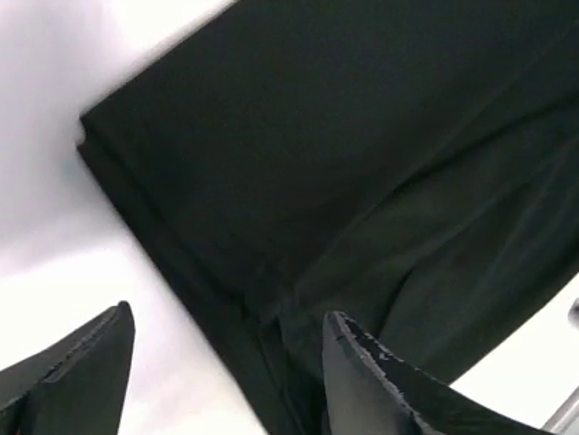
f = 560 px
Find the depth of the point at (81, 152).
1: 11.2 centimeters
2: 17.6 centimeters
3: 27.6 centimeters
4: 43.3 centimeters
2: 17.6 centimeters
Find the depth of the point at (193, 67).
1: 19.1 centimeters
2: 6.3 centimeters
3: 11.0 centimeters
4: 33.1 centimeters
1: 19.1 centimeters
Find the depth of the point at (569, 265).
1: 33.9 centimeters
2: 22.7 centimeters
1: 33.9 centimeters
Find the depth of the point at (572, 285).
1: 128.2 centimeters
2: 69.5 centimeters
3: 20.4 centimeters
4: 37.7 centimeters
4: 37.7 centimeters
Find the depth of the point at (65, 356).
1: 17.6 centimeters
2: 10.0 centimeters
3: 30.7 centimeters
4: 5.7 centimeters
2: 10.0 centimeters
